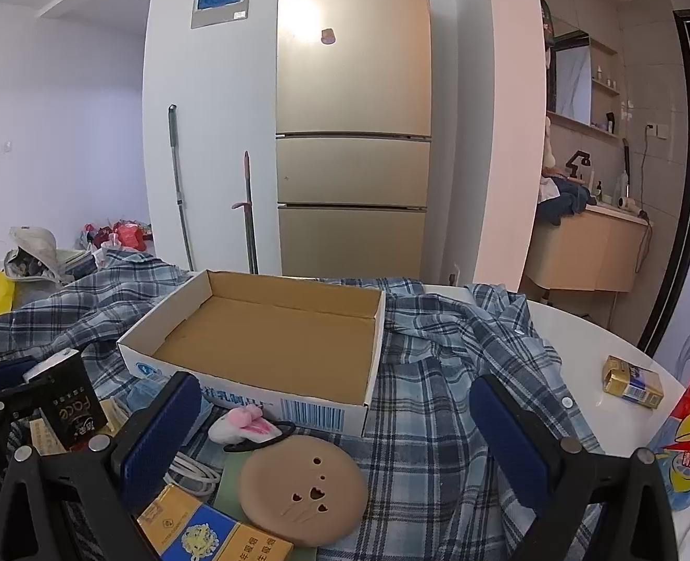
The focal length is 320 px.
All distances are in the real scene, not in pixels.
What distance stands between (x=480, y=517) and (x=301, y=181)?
1045mm

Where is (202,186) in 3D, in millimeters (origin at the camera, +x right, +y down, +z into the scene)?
(-763, -510, 1545)

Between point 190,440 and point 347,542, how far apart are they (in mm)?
143

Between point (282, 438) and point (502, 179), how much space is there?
47.26 inches

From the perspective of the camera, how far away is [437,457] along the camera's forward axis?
0.21 metres

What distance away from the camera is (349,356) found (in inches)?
12.69

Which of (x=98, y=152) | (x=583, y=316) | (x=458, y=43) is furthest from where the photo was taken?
(x=98, y=152)

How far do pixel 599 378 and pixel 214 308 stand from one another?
491mm

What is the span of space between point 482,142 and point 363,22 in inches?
25.42

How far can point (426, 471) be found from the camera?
200mm

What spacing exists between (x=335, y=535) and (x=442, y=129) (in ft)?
5.34

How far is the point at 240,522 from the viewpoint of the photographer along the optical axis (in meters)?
0.13

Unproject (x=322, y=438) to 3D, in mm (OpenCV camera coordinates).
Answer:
(-17, 123, 228)

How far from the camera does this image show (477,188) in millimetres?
1193

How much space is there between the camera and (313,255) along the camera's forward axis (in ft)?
3.78

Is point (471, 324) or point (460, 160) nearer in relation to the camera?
point (471, 324)

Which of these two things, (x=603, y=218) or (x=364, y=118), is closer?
(x=364, y=118)

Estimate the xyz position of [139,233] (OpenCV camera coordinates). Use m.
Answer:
(-1.963, -0.453, 2.594)

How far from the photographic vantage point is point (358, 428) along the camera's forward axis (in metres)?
0.23

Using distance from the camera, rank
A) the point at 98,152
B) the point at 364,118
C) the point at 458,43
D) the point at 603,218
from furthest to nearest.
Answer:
1. the point at 98,152
2. the point at 458,43
3. the point at 603,218
4. the point at 364,118

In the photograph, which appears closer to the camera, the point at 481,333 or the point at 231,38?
the point at 481,333

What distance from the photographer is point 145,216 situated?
116.93 inches

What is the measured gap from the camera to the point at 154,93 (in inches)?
51.56
